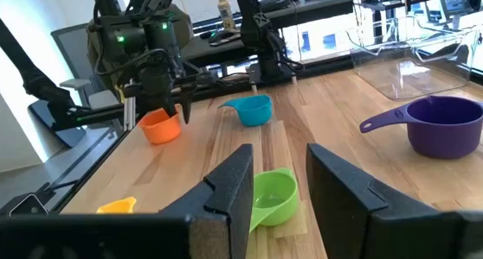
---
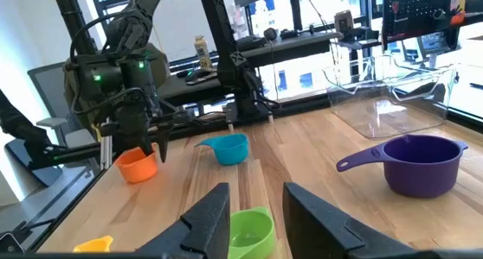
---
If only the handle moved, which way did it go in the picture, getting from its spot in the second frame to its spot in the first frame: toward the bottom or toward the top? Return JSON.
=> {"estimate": "toward the top"}
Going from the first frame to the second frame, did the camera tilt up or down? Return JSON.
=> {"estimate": "up"}
